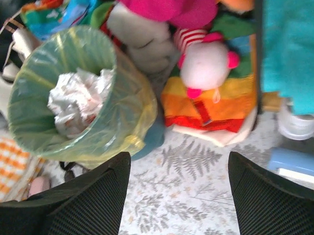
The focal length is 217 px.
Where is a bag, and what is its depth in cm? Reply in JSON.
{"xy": [125, 97], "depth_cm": 35.6}
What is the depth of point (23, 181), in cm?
65.8
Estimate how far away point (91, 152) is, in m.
0.376
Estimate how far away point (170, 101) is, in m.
0.536
